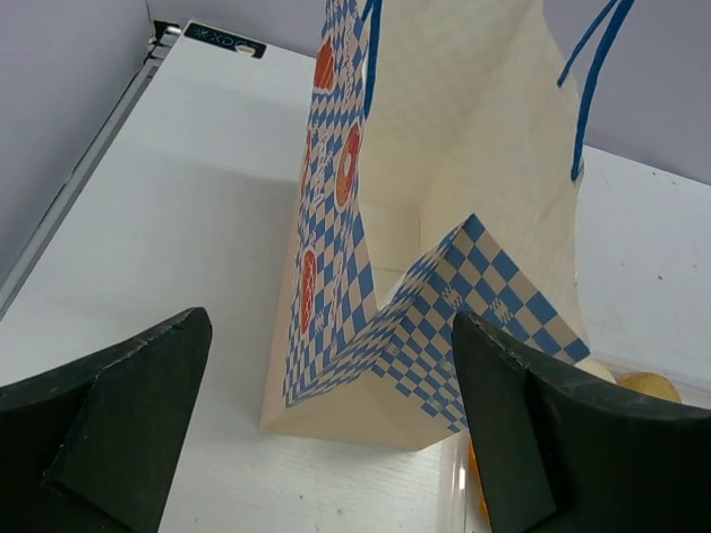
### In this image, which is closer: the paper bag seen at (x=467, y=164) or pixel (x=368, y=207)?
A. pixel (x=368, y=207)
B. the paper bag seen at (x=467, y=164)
B

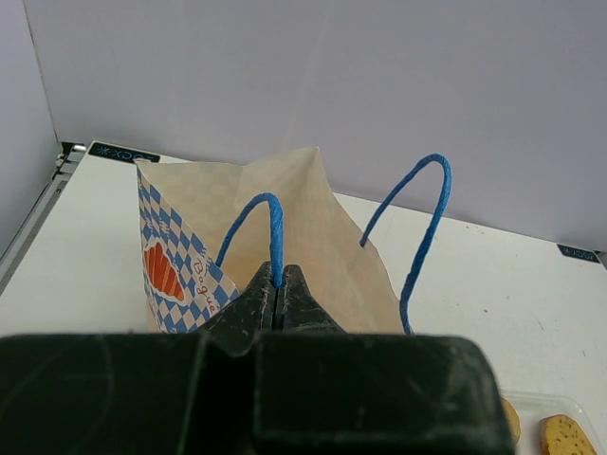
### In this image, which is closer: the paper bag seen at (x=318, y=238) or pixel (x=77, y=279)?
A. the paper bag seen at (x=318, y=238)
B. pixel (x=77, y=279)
A

